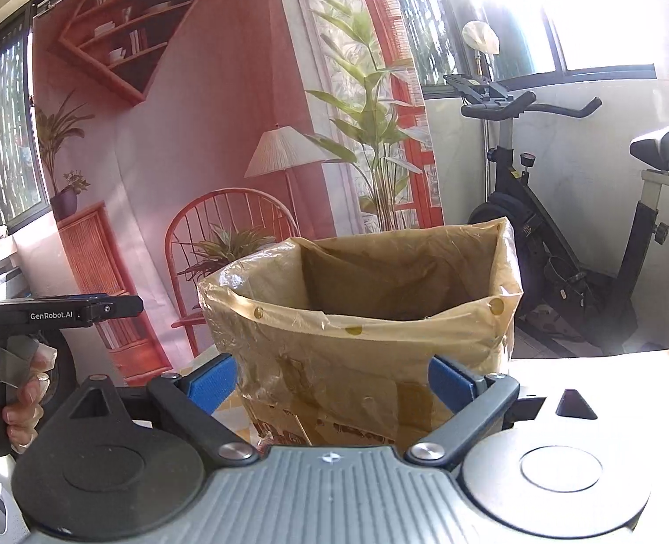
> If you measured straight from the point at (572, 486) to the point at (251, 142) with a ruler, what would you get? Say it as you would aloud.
Ninety-three centimetres.
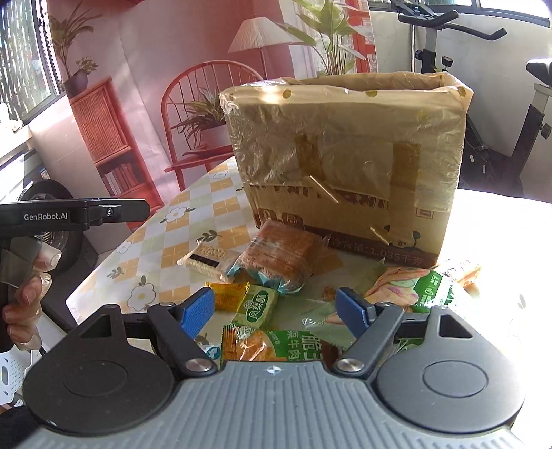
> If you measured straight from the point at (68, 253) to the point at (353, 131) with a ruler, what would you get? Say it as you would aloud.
One hundred forty-one centimetres.
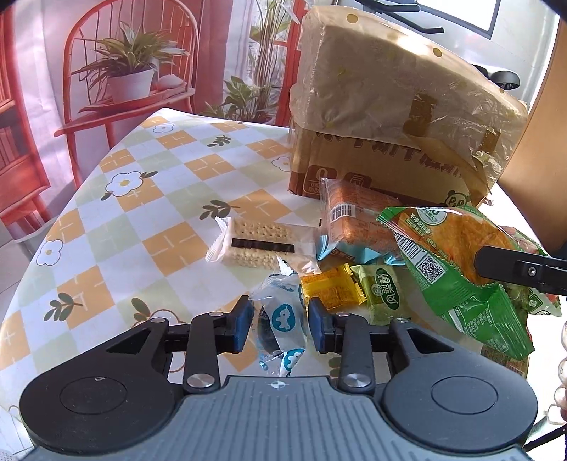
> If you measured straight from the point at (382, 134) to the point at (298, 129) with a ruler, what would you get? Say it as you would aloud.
Nine centimetres.
